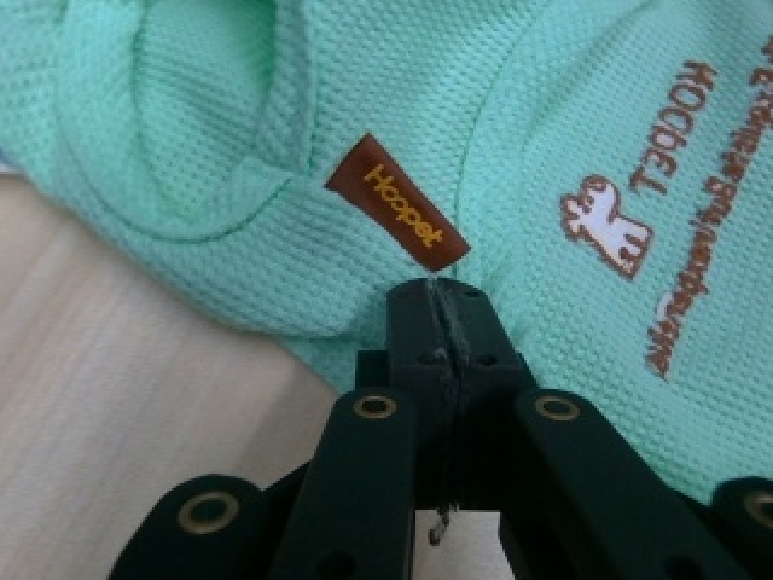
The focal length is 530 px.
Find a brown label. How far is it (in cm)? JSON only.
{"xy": [370, 180], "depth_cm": 9.8}
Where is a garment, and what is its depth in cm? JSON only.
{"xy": [648, 146], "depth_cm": 12.5}
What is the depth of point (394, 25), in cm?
10.7
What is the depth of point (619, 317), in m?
0.11
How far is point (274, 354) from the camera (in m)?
0.11
